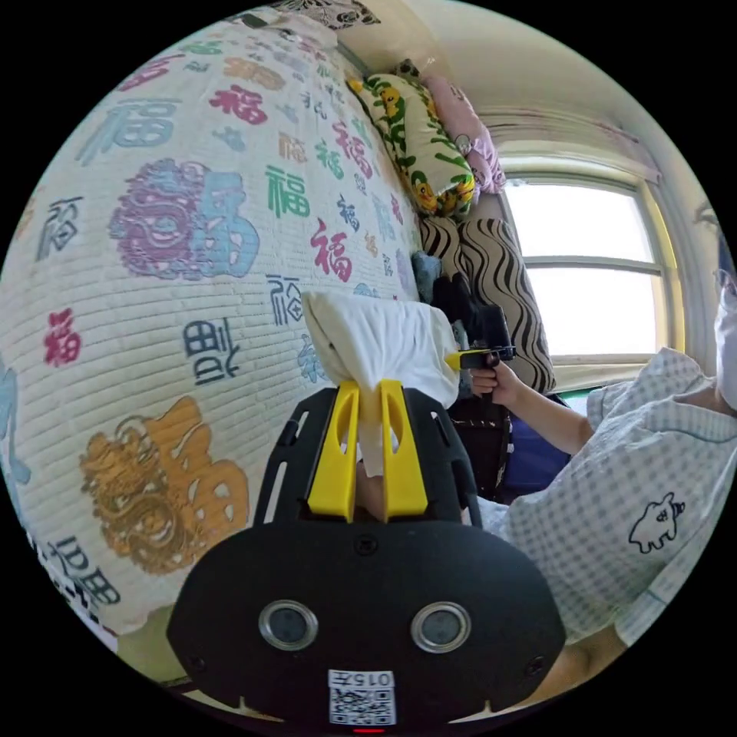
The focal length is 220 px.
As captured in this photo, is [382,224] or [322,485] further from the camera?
[382,224]

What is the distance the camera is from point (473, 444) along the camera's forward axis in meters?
0.833

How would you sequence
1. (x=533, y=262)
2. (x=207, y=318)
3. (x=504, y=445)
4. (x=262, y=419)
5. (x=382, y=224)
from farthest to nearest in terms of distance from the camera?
(x=533, y=262), (x=504, y=445), (x=382, y=224), (x=262, y=419), (x=207, y=318)

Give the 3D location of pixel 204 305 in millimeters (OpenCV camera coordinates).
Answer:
(-176, -72, 178)

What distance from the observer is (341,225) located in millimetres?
374

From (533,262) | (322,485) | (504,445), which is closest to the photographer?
(322,485)

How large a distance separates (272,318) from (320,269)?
0.135m

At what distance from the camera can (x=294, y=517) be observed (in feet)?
0.181

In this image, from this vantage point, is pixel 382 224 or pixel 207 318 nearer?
pixel 207 318

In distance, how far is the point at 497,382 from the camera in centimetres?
38.0

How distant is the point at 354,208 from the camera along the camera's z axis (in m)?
0.416

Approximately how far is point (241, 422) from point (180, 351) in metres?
0.106

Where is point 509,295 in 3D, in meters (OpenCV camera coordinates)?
(0.702, -0.409, 0.934)

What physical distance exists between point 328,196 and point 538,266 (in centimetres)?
157.2

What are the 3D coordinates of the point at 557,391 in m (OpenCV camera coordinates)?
(1.024, 0.094, 0.930)

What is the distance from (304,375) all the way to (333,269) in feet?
0.659

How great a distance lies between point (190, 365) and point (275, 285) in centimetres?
15.0

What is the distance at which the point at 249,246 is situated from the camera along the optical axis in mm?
216

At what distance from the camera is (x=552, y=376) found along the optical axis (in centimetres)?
93.0

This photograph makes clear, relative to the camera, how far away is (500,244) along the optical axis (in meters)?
0.914

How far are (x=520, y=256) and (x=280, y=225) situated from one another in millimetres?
1261

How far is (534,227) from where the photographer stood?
1.069 metres

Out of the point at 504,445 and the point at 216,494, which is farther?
the point at 504,445
